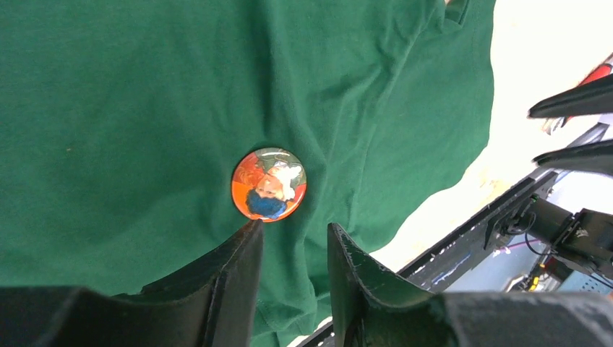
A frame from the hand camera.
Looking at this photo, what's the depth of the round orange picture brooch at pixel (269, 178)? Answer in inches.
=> 6.9
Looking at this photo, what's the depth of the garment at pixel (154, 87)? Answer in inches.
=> 5.0
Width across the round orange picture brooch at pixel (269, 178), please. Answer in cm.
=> 4.3
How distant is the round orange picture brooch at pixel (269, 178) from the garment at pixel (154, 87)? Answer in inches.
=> 2.9
